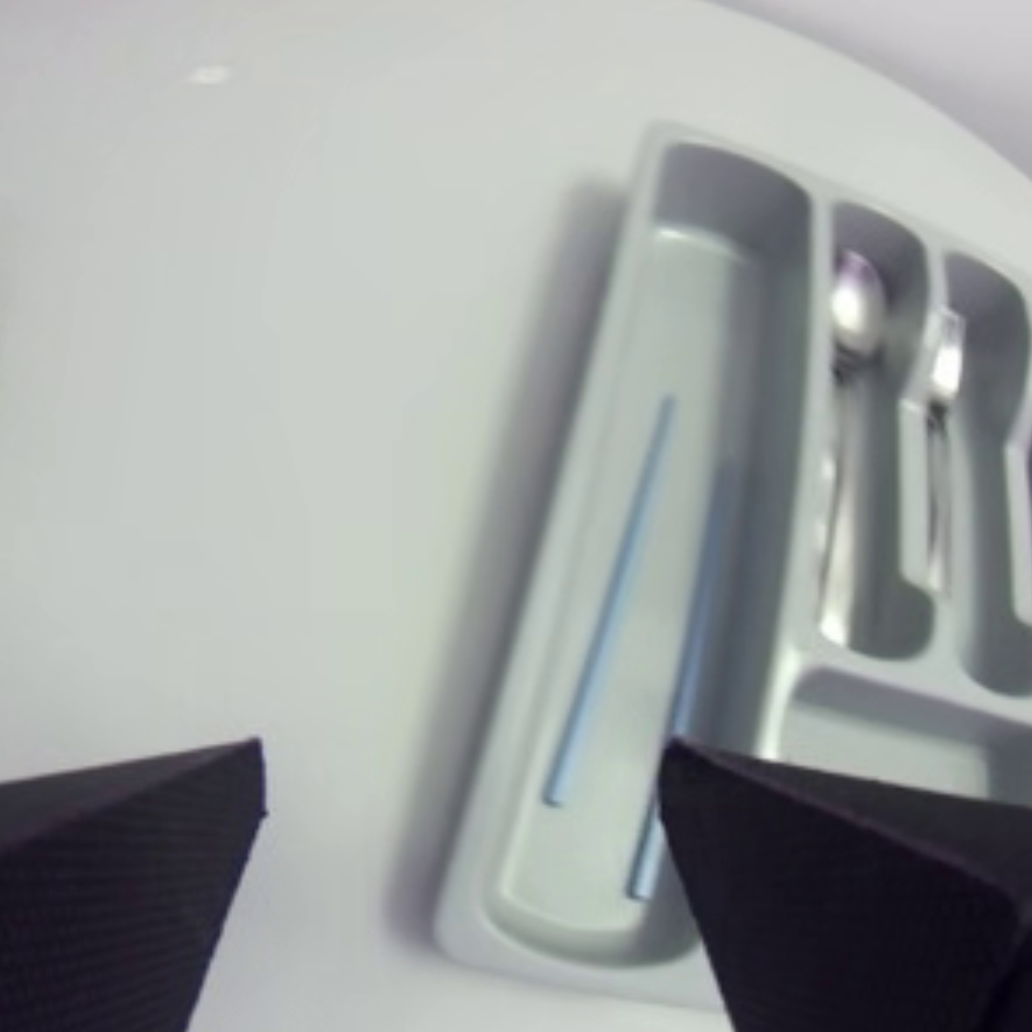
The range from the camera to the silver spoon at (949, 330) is 34.7 centimeters.
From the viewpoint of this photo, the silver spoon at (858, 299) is 34.1 centimeters away.
